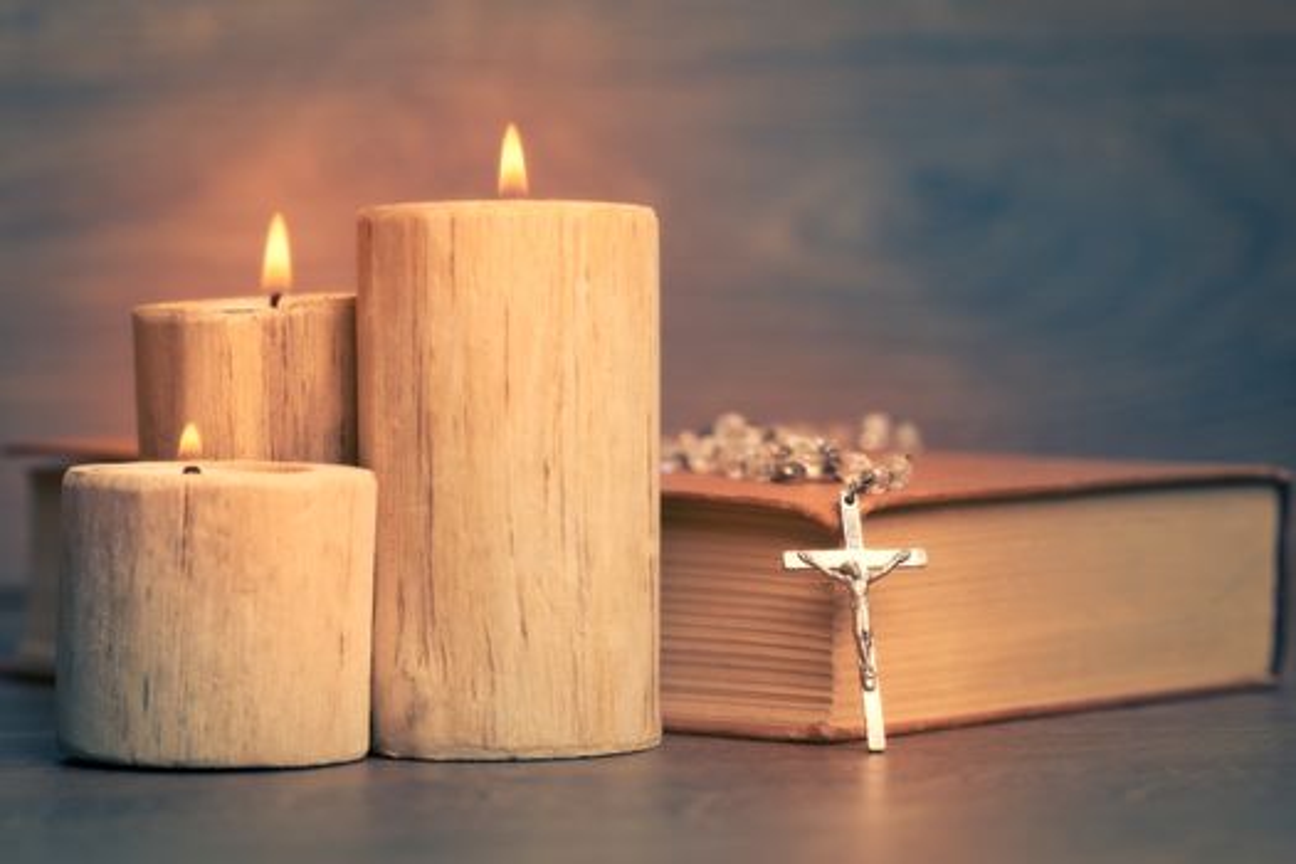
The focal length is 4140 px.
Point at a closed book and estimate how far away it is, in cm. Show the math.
Location: (973, 598)
Edges: (662, 618), (1279, 569)
Apparent size = √((1279 − 662)² + (618 − 569)²) = 619 px
Physical size ≈ 14.7 cm
Distance from the camera = focal length × physical size / apparent size = 4140 × 14.7 / 619 = 98.3 cm
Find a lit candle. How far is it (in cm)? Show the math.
Location: (512, 475)
Edges: (507, 134), (522, 756)
Apparent size = √((522 − 507)² + (756 − 134)²) = 622 px
Physical size ≈ 13.9 cm
Distance from the camera = focal length × physical size / apparent size = 4140 × 13.9 / 622 = 92.5 cm
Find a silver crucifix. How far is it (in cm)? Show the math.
Location: (857, 583)
Edges: (847, 490), (880, 751)
Apparent size = √((880 − 847)² + (751 − 490)²) = 263 px
Physical size ≈ 5.9 cm
Distance from the camera = focal length × physical size / apparent size = 4140 × 5.9 / 263 = 92.9 cm
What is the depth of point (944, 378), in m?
1.241
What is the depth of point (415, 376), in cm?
92.3
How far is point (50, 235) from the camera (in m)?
1.222
